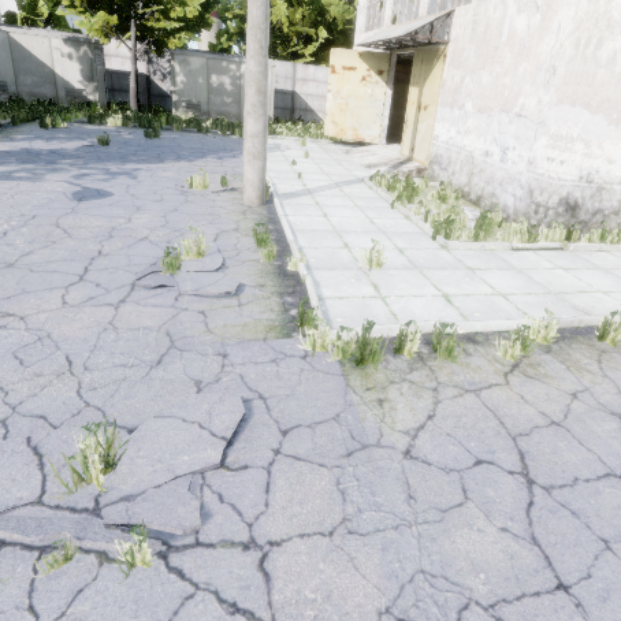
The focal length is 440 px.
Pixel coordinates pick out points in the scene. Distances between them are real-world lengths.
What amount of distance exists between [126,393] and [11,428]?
82 centimetres

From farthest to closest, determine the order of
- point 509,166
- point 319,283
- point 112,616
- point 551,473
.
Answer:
point 509,166, point 319,283, point 551,473, point 112,616

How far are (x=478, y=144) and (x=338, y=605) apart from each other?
1188cm

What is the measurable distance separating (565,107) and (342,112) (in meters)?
13.0

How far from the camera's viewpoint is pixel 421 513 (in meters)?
3.23

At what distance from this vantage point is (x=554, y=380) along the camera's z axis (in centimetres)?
470

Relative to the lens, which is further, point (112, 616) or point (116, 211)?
point (116, 211)

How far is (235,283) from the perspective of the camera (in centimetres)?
614

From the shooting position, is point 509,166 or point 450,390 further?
point 509,166

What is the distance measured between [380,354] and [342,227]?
481 centimetres

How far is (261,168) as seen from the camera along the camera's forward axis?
9670mm

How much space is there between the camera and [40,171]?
36.6ft

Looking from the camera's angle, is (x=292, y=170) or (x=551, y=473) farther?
(x=292, y=170)

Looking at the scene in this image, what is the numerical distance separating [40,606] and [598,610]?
3.19m

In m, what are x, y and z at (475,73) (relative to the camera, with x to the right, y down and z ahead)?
(4.74, -6.84, 11.49)

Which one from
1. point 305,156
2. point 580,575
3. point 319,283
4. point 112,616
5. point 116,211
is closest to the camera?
point 112,616

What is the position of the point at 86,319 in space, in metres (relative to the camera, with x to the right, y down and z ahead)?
(-2.48, 0.06, 5.30)

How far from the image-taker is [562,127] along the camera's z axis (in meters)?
8.41

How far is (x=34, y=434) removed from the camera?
3780mm

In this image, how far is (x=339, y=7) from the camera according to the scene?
27.8 m

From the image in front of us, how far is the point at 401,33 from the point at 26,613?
15.4 metres

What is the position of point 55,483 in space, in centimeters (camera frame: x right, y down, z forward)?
(-172, 116, 337)

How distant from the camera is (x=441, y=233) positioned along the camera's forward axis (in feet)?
28.3
